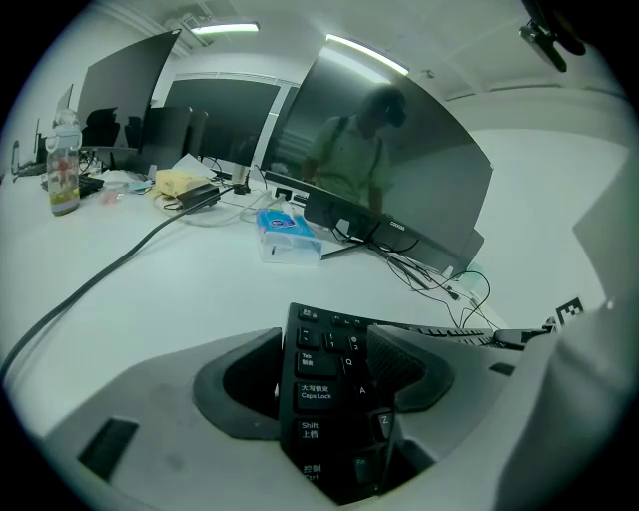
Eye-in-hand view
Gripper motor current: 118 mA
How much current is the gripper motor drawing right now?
The gripper motor is drawing 118 mA.
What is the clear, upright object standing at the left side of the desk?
It's a transparent drinking bottle with a little liquid in the bottom.
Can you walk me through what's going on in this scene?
A grey gripper is holding one end of a black keyboard above or on a white desk. Behind it are several dark screens, loose cables and assorted small items, in a white-walled room with ceiling lights. A person is reflected in the biggest screen.
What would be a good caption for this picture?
A gripper grasps a black keyboard at a white desk lined with dark monitors.
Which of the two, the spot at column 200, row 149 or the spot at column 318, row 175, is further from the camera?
the spot at column 200, row 149
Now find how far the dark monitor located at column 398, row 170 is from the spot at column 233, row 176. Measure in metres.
about 0.676 m
